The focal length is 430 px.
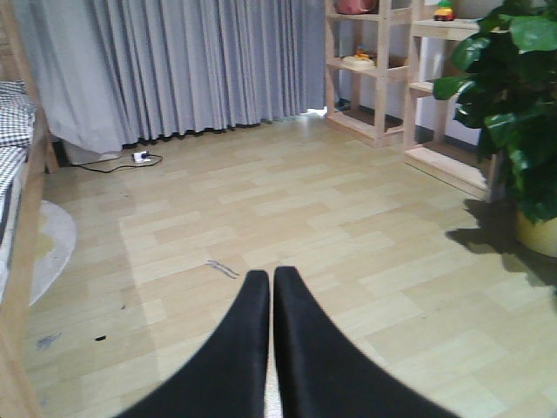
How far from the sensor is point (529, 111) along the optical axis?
1.414 m

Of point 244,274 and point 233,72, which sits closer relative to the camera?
point 244,274

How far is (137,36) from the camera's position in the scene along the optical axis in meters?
2.805

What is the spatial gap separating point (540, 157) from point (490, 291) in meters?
0.489

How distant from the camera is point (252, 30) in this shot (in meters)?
3.140

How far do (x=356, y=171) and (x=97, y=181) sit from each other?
1.533m

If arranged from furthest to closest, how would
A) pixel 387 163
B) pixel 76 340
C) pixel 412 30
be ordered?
1. pixel 387 163
2. pixel 412 30
3. pixel 76 340

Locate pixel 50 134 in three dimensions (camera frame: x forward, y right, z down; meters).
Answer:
(2.700, -1.364, -0.353)

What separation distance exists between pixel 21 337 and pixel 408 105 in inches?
86.50

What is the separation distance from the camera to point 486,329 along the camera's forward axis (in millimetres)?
1368

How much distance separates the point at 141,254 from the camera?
184.5 cm

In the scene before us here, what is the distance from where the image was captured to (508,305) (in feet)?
4.785

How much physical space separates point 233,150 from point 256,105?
0.533 m

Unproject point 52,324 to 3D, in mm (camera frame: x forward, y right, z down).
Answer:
(1482, -742, 454)

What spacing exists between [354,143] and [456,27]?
1.040m

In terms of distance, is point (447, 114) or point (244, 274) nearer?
point (244, 274)

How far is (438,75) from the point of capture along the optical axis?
2.580m

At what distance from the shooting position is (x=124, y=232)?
2.017 meters

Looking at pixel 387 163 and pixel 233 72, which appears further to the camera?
pixel 233 72

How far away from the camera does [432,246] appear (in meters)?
1.793

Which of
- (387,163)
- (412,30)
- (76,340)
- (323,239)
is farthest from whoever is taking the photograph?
(387,163)

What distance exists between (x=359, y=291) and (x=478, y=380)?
468 millimetres

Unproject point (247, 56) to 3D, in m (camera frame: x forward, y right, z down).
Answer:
(3.155, -0.165, -0.987)
